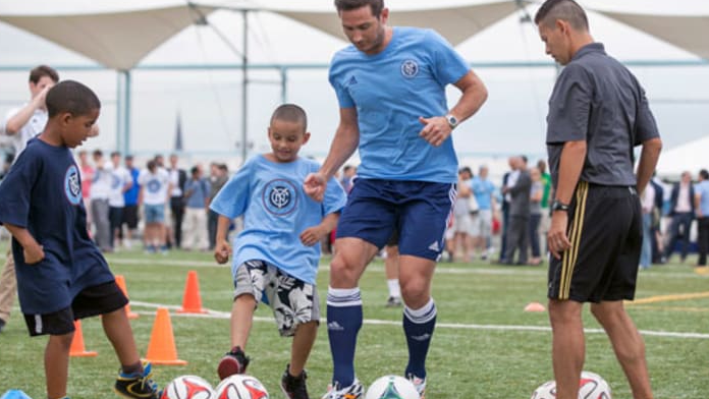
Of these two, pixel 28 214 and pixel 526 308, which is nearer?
pixel 28 214

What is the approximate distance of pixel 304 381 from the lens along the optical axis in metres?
6.24

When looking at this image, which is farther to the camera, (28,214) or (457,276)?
(457,276)

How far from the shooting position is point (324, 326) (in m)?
10.7

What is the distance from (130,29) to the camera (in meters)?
34.1

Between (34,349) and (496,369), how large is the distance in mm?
3347

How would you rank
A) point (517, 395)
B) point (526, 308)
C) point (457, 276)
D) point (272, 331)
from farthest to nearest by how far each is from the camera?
1. point (457, 276)
2. point (526, 308)
3. point (272, 331)
4. point (517, 395)

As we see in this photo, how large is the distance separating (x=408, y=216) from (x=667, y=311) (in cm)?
701

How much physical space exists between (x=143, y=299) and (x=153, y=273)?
518cm

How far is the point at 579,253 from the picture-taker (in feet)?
16.9

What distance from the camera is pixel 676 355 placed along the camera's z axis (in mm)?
8547

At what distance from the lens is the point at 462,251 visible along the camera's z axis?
1082 inches

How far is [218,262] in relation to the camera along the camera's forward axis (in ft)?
21.2

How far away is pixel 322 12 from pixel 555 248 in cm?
2800

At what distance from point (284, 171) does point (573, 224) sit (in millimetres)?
1994

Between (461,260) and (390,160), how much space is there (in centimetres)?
2036

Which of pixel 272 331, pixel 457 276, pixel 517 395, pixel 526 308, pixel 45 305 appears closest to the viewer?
pixel 45 305

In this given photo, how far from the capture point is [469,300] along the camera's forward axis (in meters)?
13.7

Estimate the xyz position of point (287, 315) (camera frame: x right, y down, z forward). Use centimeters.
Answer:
(-36, 63, 645)

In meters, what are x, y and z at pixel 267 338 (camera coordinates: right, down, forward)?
(-0.70, 1.12, 9.57)

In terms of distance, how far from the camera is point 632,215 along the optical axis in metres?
5.29

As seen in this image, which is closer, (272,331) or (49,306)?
(49,306)

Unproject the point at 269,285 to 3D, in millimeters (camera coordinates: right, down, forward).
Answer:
(-466, 472, 6529)
